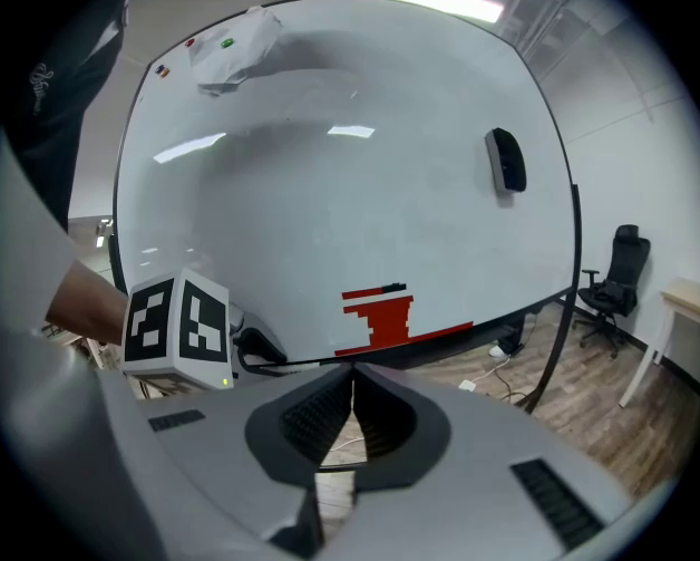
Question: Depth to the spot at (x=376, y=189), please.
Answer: It's roughly 21.2 centimetres from the lens.

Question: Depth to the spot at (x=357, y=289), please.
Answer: It's roughly 23.8 centimetres from the lens.

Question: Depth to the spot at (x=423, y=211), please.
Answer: It's roughly 22.2 centimetres from the lens.

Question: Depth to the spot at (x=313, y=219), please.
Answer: It's roughly 21.5 centimetres from the lens.

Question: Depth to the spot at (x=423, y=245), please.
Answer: It's roughly 23.2 centimetres from the lens.

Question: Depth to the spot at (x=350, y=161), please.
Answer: It's roughly 20.2 centimetres from the lens.

